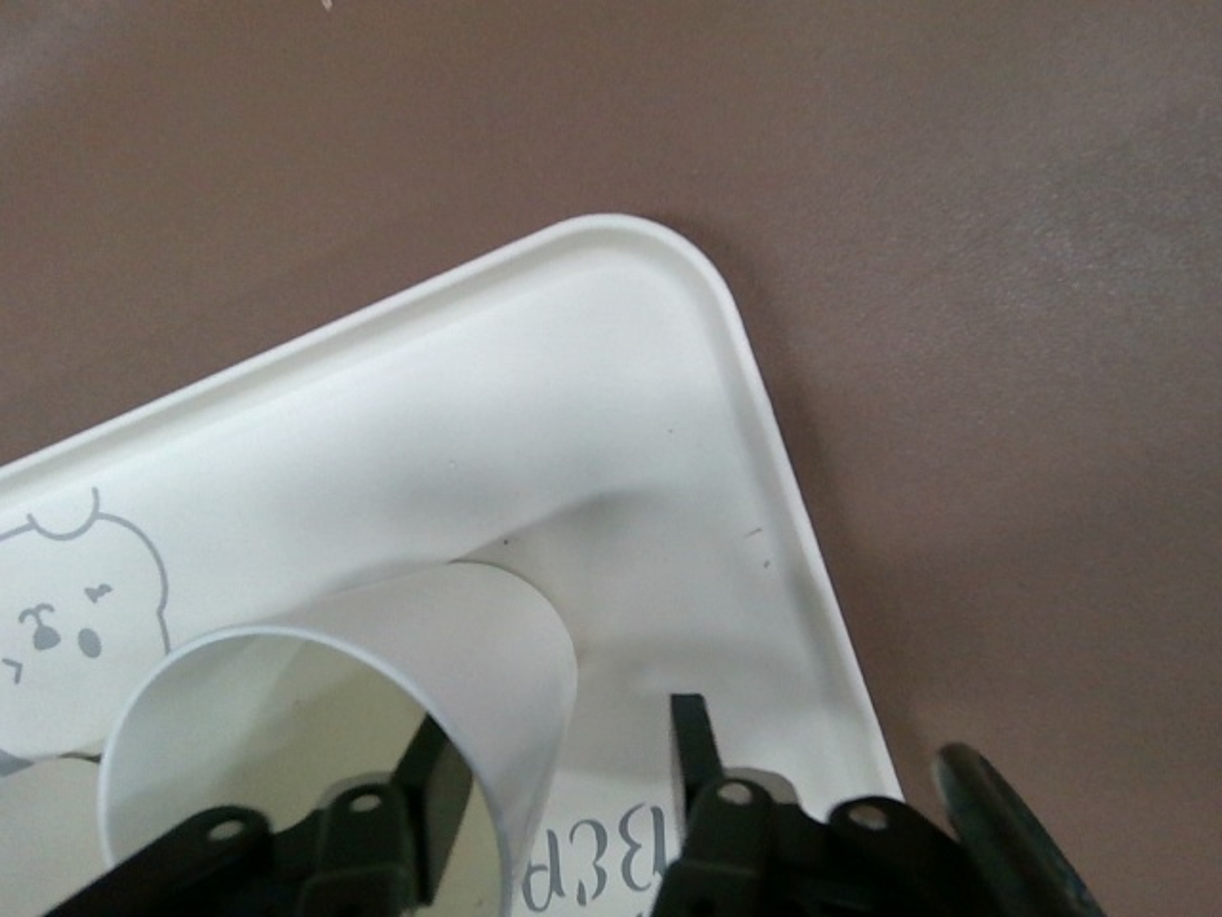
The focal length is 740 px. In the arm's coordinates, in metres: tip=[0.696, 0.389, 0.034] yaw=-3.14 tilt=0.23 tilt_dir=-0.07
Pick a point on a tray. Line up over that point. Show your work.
Tray: at (548, 415)
Going straight down, the gripper lands at: (566, 730)
Offset right in the picture ≈ -0.013 m
Offset up in the picture ≈ 0.069 m
Picture right, in the arm's axes = (cos(yaw), sin(yaw)) = (cos(-3.14), sin(-3.14)) = (-1.000, -0.002)
Picture up, in the arm's axes = (-sin(yaw), cos(yaw)) = (0.002, -1.000)
Move = offset right × picture right + offset up × picture up = -0.013 × (-1.000, -0.002) + 0.069 × (0.002, -1.000) = (0.013, -0.069) m
Target = tip + move = (0.696, 0.389) + (0.013, -0.069) = (0.709, 0.320) m
Length of the move = √(0.013² + (-0.069)²) = 0.070 m
Lined up before the move (within 0.02 m)? 0.070 ≥ 0.02, so no
